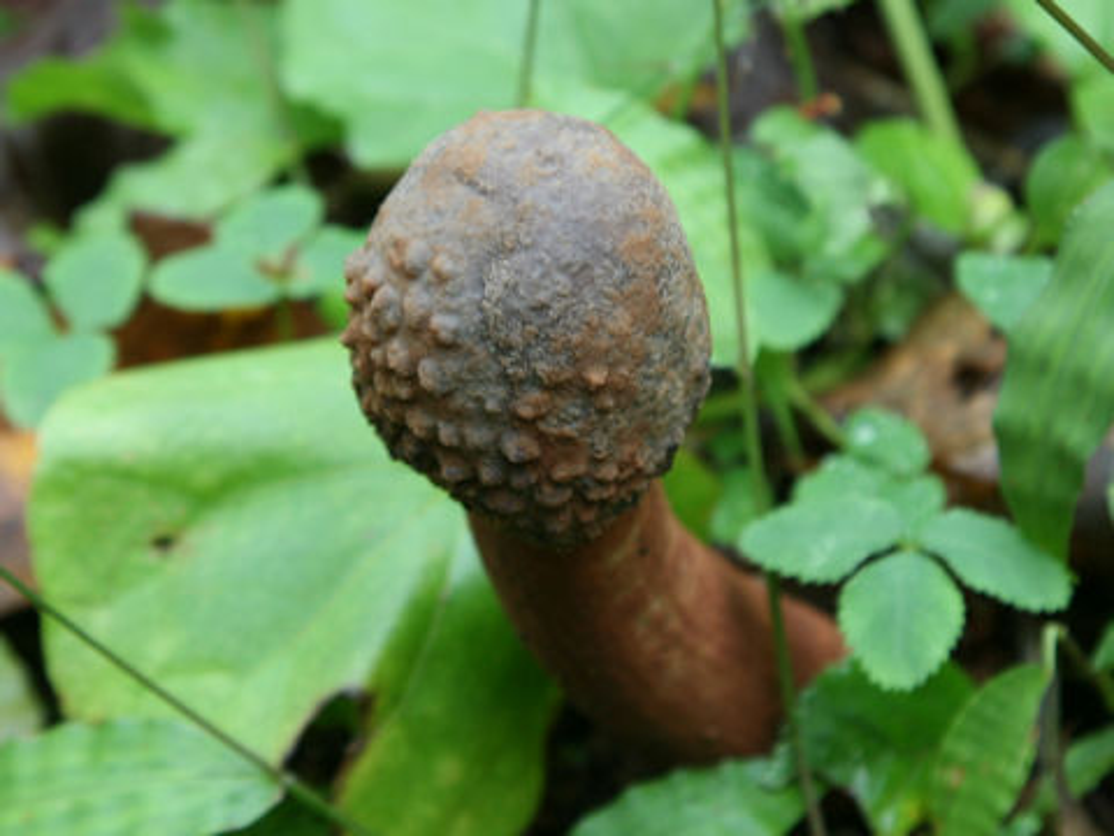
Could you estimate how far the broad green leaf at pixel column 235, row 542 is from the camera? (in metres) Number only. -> 0.256
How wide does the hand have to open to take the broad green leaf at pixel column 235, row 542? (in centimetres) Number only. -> 6.4
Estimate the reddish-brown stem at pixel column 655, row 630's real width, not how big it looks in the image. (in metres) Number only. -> 0.024
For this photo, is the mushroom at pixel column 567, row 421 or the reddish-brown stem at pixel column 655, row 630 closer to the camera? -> mushroom
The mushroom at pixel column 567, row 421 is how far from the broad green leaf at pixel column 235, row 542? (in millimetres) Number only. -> 77
